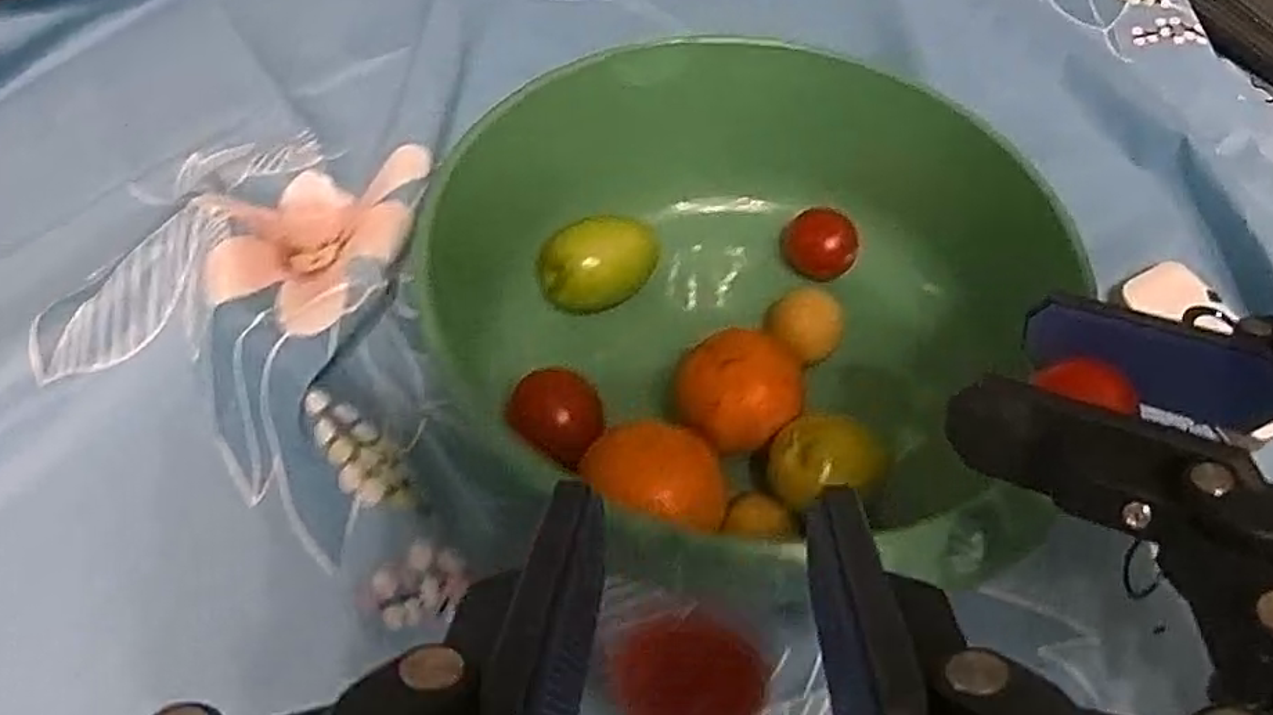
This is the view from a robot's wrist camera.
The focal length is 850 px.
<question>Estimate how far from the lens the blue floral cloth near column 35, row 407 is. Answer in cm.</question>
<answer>That's 23.5 cm.</answer>
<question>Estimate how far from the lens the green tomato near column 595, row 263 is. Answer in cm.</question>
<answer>That's 29.9 cm.</answer>
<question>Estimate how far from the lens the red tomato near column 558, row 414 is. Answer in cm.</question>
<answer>That's 25.7 cm.</answer>
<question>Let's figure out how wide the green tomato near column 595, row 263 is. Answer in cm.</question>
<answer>Roughly 4.5 cm.</answer>
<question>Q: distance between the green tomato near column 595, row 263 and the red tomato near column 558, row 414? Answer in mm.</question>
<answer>Around 64 mm.</answer>
